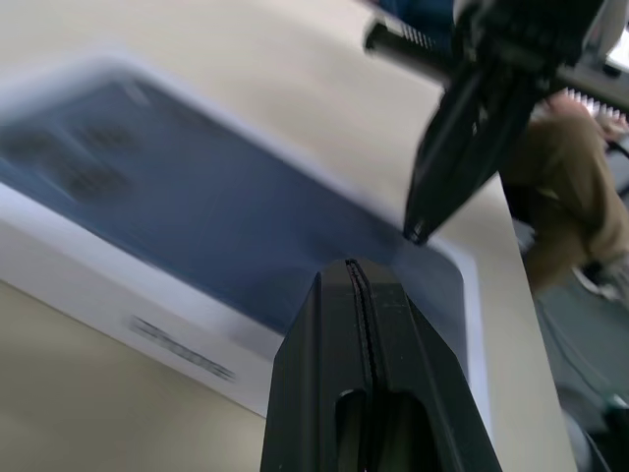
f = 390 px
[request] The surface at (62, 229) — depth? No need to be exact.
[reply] About 10 cm.
